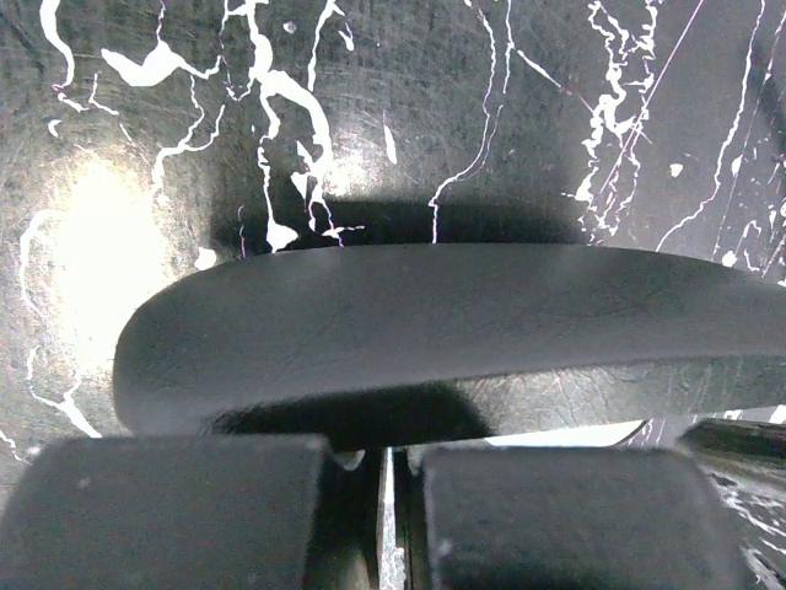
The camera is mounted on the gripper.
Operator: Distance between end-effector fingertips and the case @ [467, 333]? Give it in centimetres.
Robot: About 7.9 centimetres
